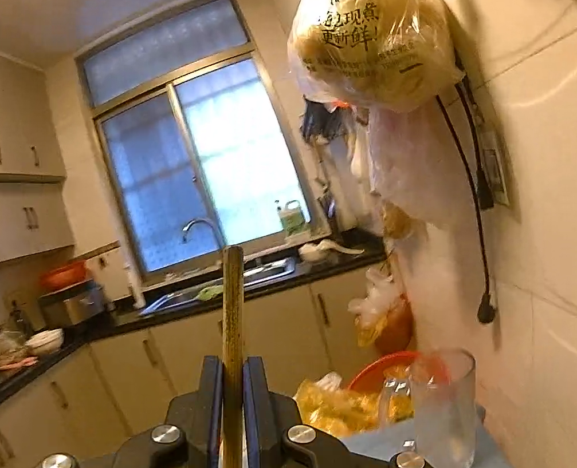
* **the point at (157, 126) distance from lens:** 79 inches
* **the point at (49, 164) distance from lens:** 68 inches
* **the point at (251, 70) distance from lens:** 77 inches
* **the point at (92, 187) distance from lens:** 75 inches
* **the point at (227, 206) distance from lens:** 80 inches
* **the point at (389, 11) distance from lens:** 15 inches
